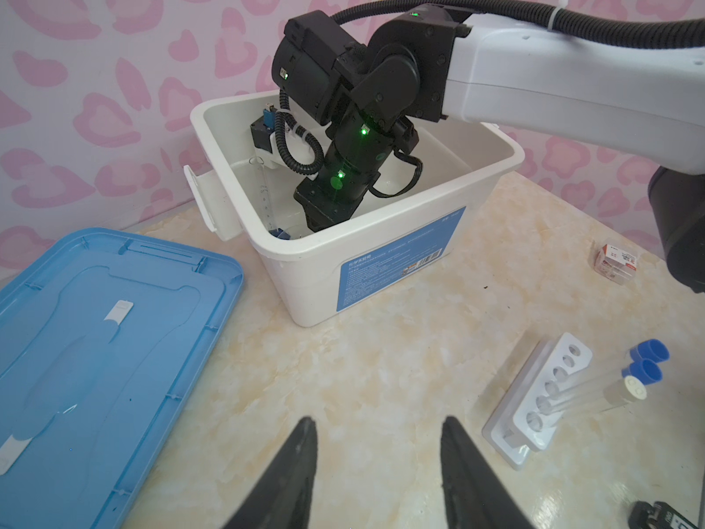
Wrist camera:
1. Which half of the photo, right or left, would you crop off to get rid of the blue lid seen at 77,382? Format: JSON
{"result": "left"}
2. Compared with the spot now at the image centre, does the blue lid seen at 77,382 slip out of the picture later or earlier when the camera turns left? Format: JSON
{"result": "later"}
